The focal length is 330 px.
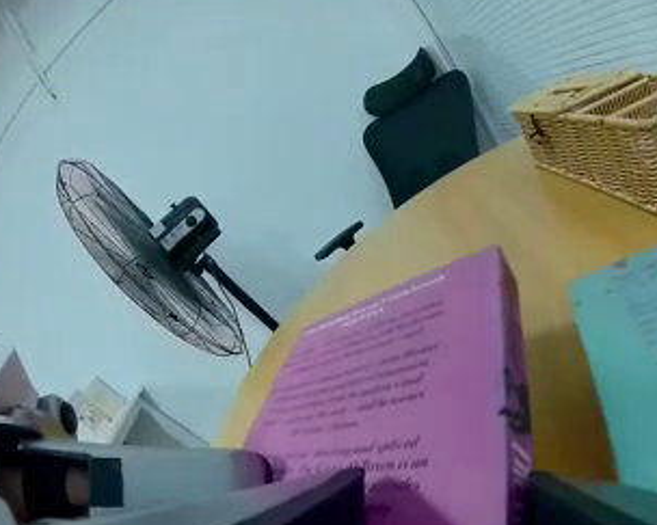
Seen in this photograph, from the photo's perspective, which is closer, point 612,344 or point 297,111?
point 612,344

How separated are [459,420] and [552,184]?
1.260ft

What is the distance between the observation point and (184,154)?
4.598 ft

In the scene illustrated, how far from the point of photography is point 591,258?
0.21 meters

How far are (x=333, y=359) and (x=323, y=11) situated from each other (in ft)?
4.85

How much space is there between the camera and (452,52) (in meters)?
1.01

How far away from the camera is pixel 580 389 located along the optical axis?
0.469ft

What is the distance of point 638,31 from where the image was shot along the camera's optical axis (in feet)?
1.13

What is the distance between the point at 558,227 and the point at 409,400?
0.28 metres

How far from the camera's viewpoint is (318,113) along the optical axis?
1.35 m

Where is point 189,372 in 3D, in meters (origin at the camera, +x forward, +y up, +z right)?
(1.680, -0.532, -0.732)

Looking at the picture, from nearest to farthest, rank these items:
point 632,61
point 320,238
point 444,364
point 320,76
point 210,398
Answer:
point 444,364 → point 632,61 → point 320,76 → point 320,238 → point 210,398

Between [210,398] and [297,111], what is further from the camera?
[210,398]

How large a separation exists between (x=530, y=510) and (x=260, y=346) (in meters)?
1.67

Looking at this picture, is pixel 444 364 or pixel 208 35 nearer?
pixel 444 364

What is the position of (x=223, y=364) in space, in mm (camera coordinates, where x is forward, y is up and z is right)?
(1674, -490, -543)

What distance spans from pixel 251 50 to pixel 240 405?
1.31 m

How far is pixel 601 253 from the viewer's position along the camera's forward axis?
207mm

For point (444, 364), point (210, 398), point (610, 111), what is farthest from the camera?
point (210, 398)

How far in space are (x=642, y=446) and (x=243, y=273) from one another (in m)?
1.56

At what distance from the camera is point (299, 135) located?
1.38m

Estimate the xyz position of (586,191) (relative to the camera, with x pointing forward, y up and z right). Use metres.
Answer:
(0.288, 0.091, 0.278)

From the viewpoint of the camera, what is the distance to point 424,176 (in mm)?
1200
